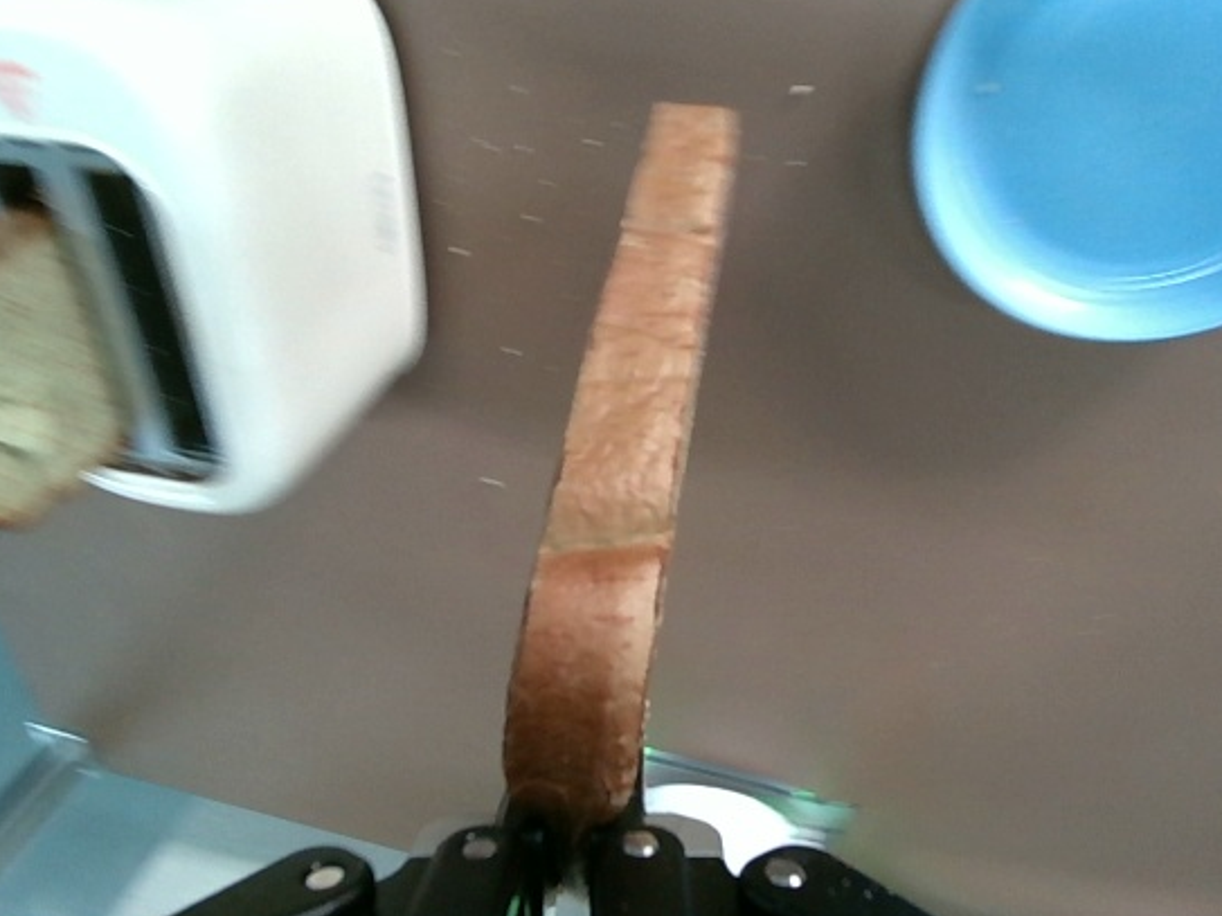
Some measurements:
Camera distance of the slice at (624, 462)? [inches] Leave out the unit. 5.0
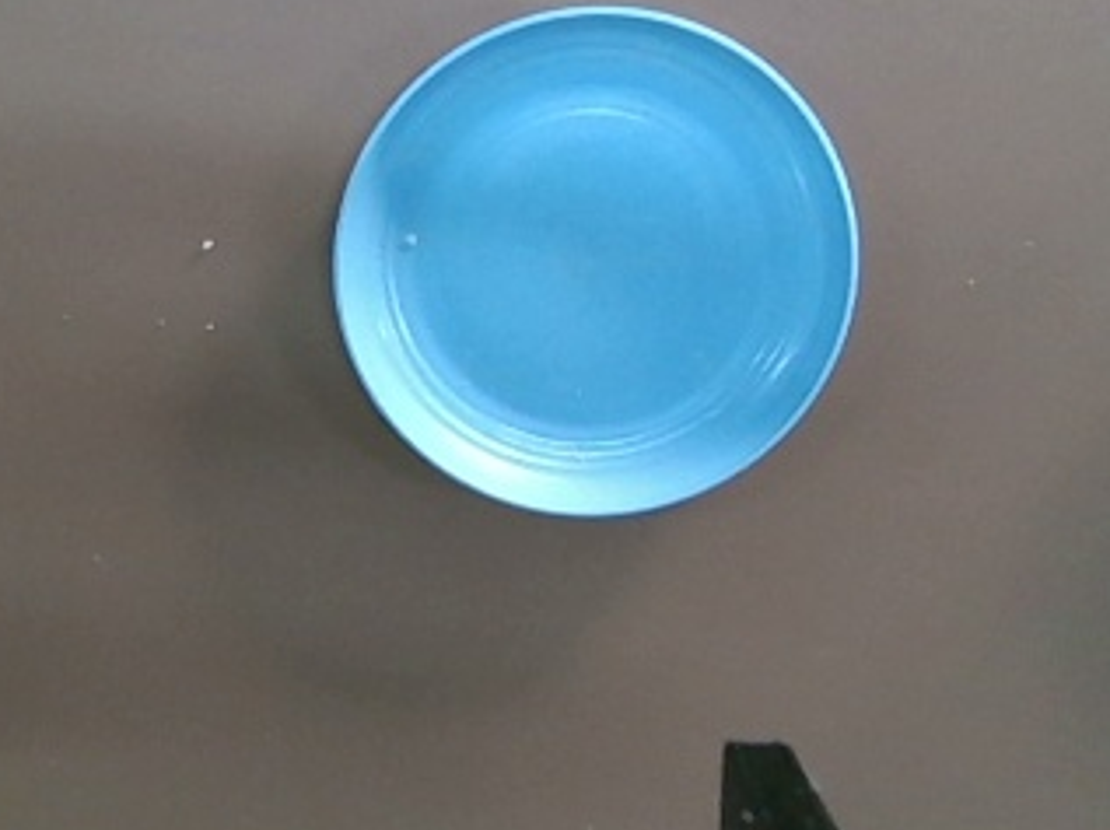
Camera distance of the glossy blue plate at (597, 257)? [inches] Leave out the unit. 21.0
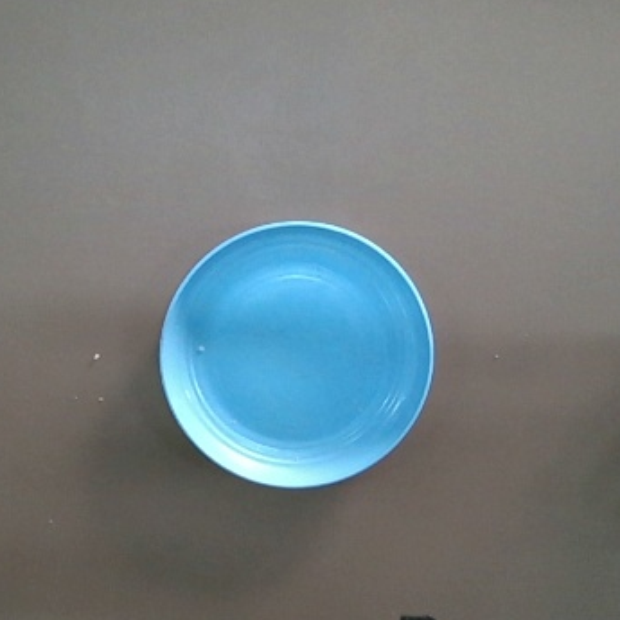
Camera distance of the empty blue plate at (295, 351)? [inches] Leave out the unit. 20.7
